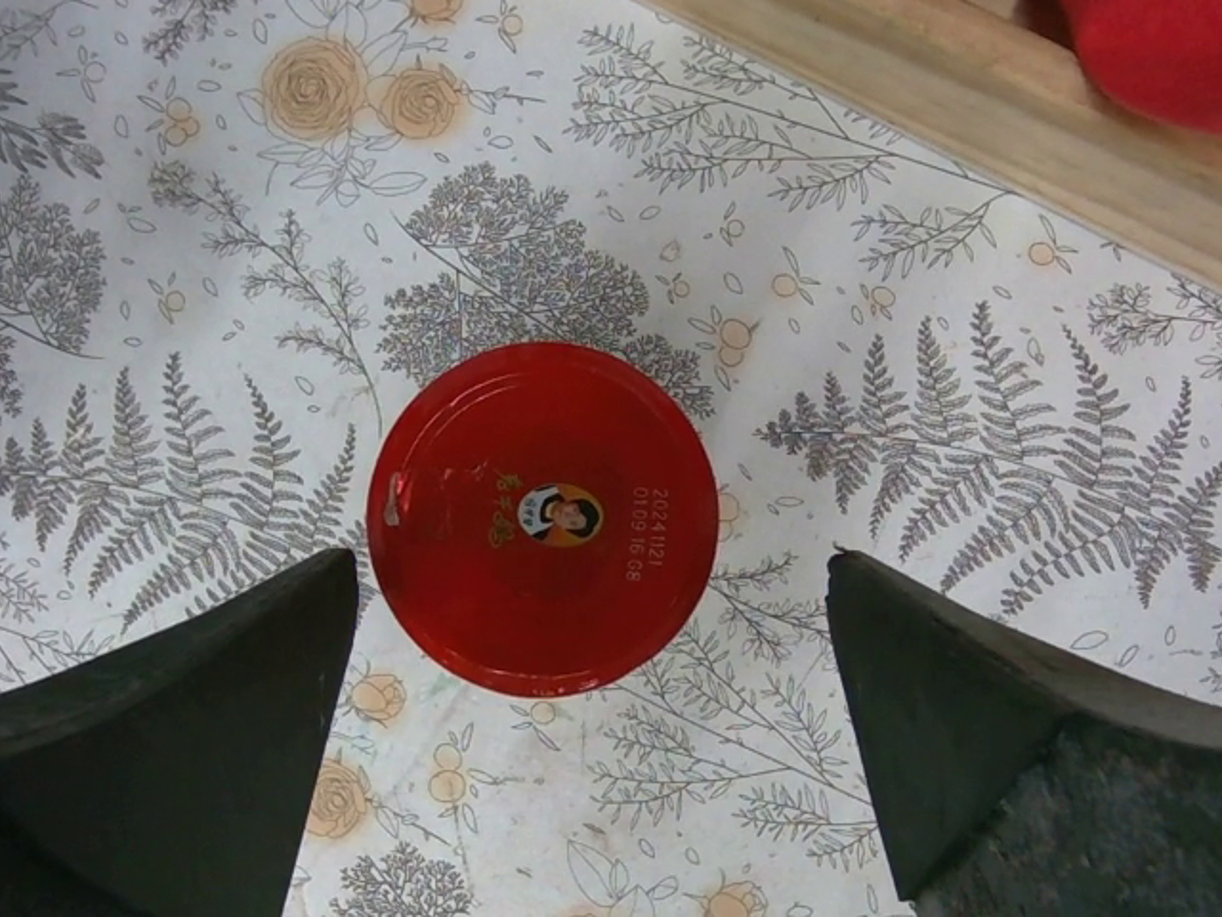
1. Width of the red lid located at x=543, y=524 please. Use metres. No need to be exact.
Looks like 0.06 metres.
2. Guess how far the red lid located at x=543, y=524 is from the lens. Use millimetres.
It's about 150 millimetres away.
